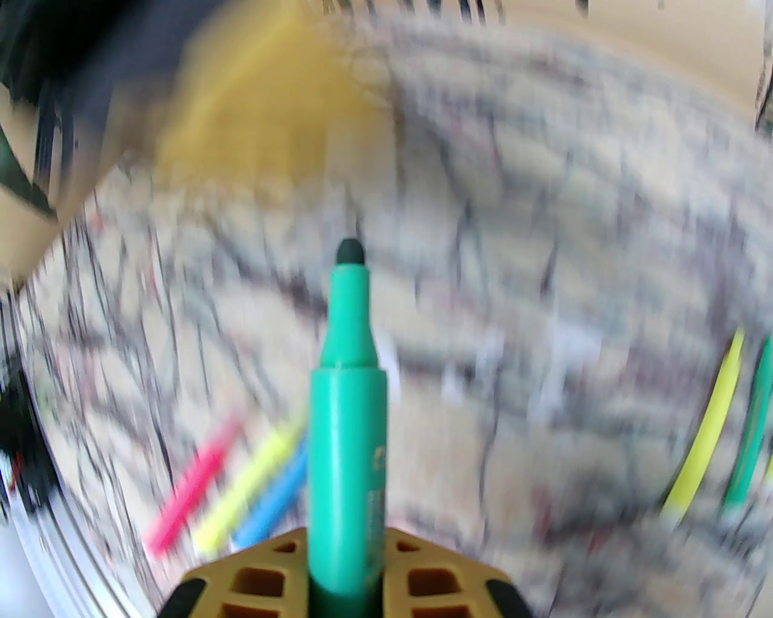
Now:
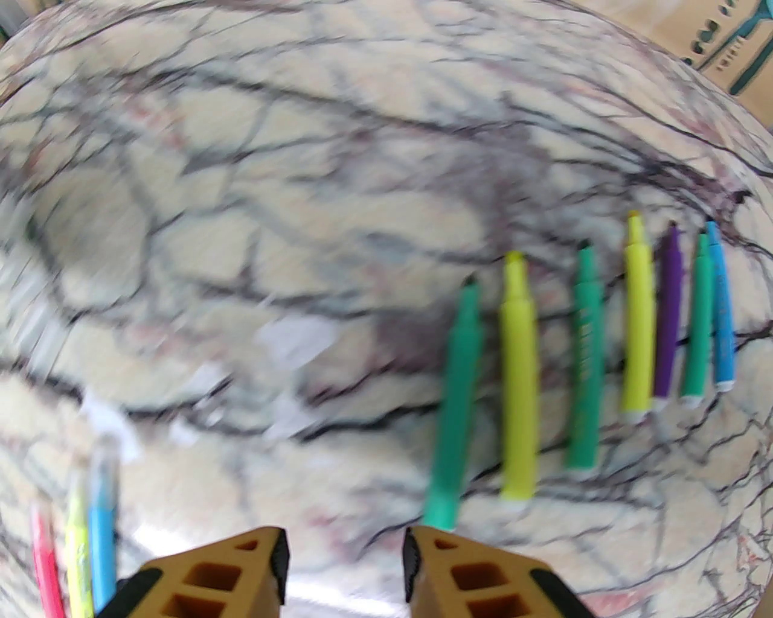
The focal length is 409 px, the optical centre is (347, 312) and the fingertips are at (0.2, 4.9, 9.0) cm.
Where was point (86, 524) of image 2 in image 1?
[297, 444]
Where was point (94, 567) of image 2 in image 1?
[274, 489]
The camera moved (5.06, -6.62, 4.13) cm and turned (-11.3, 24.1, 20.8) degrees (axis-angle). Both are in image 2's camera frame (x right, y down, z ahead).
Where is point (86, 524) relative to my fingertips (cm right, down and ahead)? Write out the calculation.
In image 1: (297, 444)
Lens distortion: too large to triangulate
Depth by eye ≈ 16.5 cm
Right of the camera ≈ -14.7 cm
Down from the camera ≈ 11.9 cm
From the fingertips = (right, down, depth) − fingertips = (-14.7, 11.9, 16.5) − (0.2, 4.9, 9.0) = (-14.9, 7.0, 7.5) cm
Between the fingers? no
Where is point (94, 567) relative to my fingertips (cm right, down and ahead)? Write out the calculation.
In image 1: (274, 489)
Lens distortion: too large to triangulate
Depth by eye ≈ 15.4 cm
Right of the camera ≈ -14.1 cm
Down from the camera ≈ 14.2 cm
From the fingertips = (right, down, depth) − fingertips = (-14.1, 14.2, 15.4) − (0.2, 4.9, 9.0) = (-14.3, 9.3, 6.4) cm
Between the fingers? no
